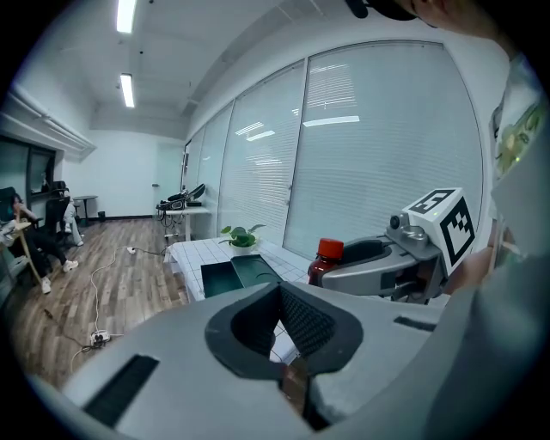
### Would you say pixel <163, 165> is behind the bottle seen at <324, 260>, depth-wise, from the camera's view? Yes or no?
Yes

### Quick one: depth of pixel <364, 263>, in centimeters? No need to be exact. Leave out the unit.
12

### Given 400 centimeters, is pixel <165, 230> nearer the camera than that? Yes or no?
Yes

### Depth reading at pixel <245, 201>, in centimeters? No need to be exact. Leave out the unit.
122

